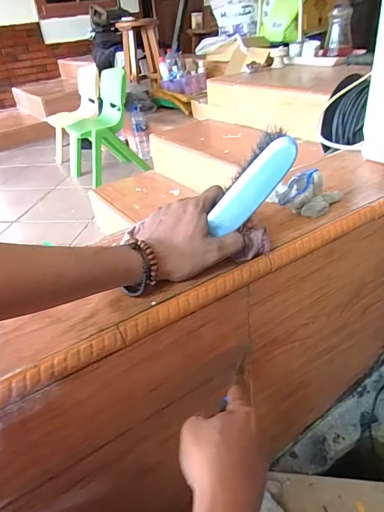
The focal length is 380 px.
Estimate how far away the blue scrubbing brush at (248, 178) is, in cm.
41.3
